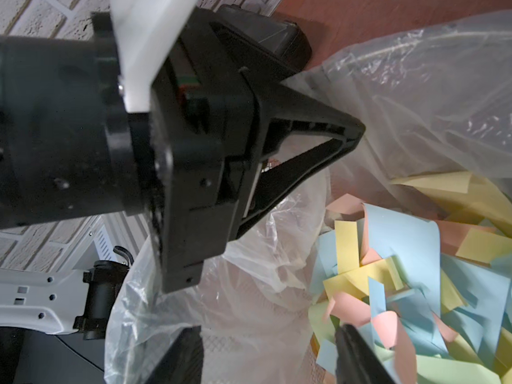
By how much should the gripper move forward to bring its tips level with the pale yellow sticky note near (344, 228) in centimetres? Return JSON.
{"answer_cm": 13.2}

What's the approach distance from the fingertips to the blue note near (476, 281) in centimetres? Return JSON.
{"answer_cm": 7.2}

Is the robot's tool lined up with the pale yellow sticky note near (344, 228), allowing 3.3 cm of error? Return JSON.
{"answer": false}

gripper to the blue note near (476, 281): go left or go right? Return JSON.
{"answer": "right"}

